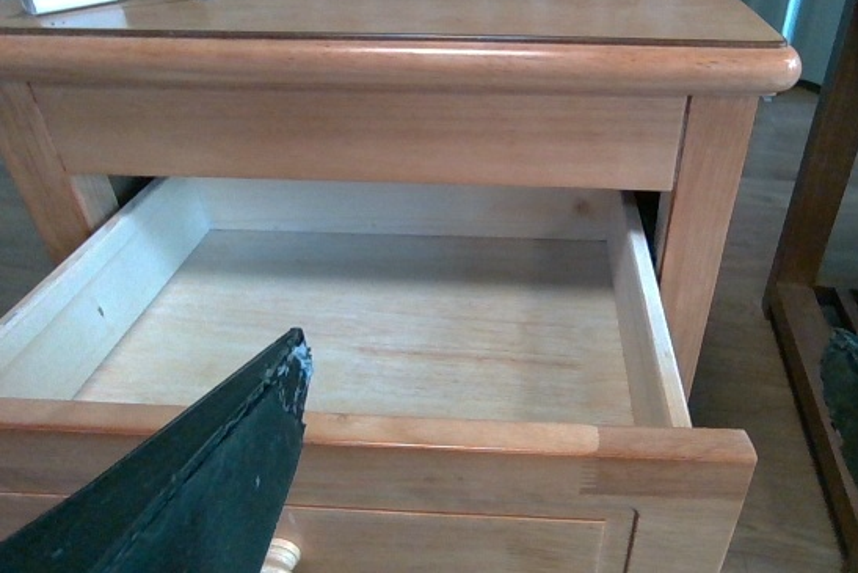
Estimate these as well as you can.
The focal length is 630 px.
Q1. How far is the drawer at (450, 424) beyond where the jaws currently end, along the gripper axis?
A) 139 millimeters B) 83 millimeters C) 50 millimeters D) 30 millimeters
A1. B)

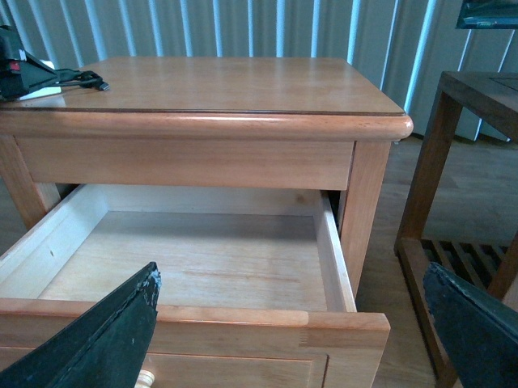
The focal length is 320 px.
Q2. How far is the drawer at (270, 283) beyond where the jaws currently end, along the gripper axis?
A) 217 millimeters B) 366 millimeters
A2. A)

